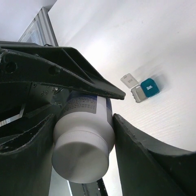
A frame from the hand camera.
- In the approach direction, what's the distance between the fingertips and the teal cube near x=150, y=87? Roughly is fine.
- approximately 17 centimetres
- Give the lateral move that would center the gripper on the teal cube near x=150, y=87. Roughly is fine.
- right by 15 centimetres
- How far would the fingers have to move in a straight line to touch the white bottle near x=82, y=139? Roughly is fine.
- approximately 5 centimetres
